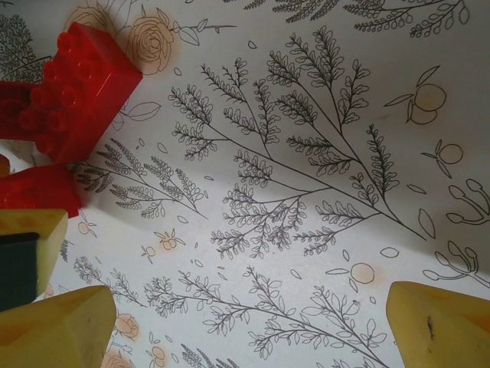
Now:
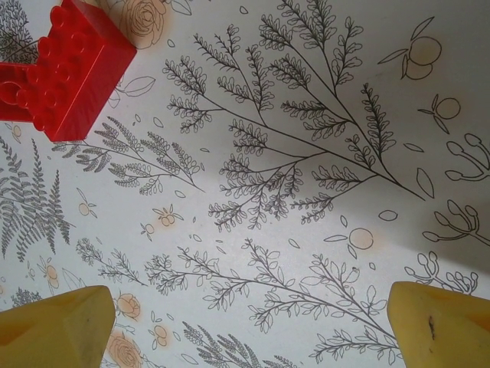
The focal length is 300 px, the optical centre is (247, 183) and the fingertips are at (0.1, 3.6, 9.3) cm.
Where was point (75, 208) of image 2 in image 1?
[74, 226]
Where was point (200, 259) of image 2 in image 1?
[201, 284]
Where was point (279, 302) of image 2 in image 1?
[280, 330]
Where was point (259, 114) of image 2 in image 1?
[265, 147]
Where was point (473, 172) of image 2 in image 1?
[474, 216]
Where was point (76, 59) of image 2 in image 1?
[82, 85]
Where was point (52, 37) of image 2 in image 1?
[58, 63]
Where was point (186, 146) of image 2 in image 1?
[190, 173]
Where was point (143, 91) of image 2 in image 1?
[148, 116]
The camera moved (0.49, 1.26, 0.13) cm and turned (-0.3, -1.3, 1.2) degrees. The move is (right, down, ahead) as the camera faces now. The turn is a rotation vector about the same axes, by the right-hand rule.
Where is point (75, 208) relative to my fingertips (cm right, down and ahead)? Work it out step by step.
Same point in image 1: (74, 226)
Lens distortion: small
With the camera's turn undone = (74, 226) rotated by (0.3, 1.3, -1.2) degrees = (84, 227)
Shift in y = 227 − 208 = 19 px
Pixels from centre = 227 − 183 = 44 px
Depth = (focal length × move down − pixels from centre × move ahead) ÷ shift = (300 × 1.26 − 44 × 0.13) ÷ 19 = (378 − 5.72) ÷ 19 = 372.28 ÷ 19 = 19.6 cm
Right of the camera ≈ -11.4 cm
Down from the camera ≈ 1.6 cm
Offset = (right, down, depth) − fingertips = (-11.4, 1.6, 19.6) − (0.1, 3.6, 9.3) = (-11.5, -2.0, 10.3) cm
Between the fingers? no
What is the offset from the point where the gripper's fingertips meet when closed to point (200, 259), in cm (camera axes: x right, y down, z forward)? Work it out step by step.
Same point in image 1: (201, 284)
Lens distortion: small
With the camera's turn undone = (201, 284) rotated by (0.3, 1.3, -1.2) degrees = (210, 283)
Shift in y = 283 − 259 = 24 px
Pixels from centre = 283 − 183 = 100 px
Depth = (focal length × move down − pixels from centre × move ahead) ÷ shift = (300 × 1.26 − 100 × 0.13) ÷ 24 = (378 − 13) ÷ 24 = 365 ÷ 24 = 15.2 cm
Right of the camera = (x − centre x) × depth ÷ focal length = (200 − 247) × 15.2 ÷ 300 = -2.4 cm
Down from the camera = (y − centre y) × depth ÷ focal length = (259 − 183) × 15.2 ÷ 300 = 3.9 cm
Offset = (right, down, depth) − fingertips = (-2.4, 3.9, 15.2) − (0.1, 3.6, 9.3) = (-2.5, 0.3, 5.9) cm
Between the fingers? no
